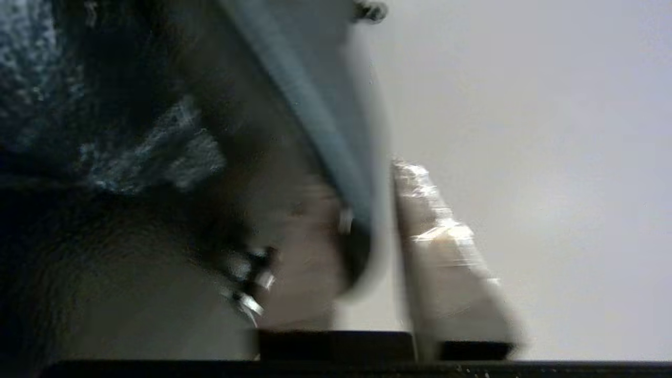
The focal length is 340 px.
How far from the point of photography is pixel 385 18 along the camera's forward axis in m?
0.32

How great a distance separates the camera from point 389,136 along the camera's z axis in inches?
13.30

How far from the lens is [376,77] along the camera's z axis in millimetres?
328
